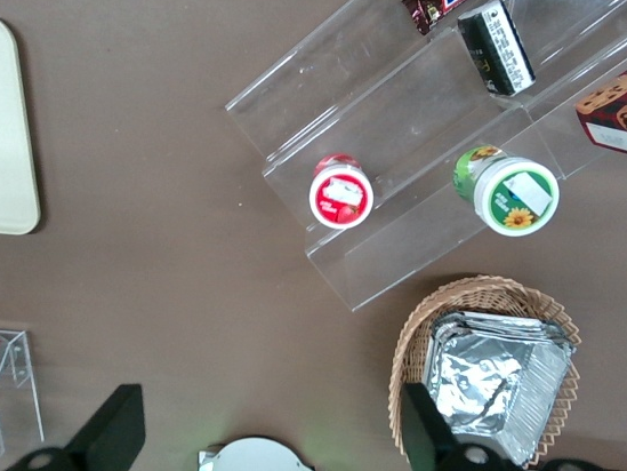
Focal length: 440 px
- Straight-line distance, the red canister located at column 340, row 191 to the green gum located at column 505, row 194, in m?
- 0.134 metres
- Straight-line distance, the surface at column 83, row 95 to the surface at column 255, row 369, in m?
- 0.435 metres
- Straight-line distance, the surface at column 488, row 109 to the surface at column 96, row 310, in m?
- 0.573 metres
- Straight-line distance, the surface at column 584, row 289 to the surface at column 602, row 12, in m?
- 0.337 metres
- How far away from the viewer does the red canister located at column 340, row 191 sit, in m?
- 0.388 metres
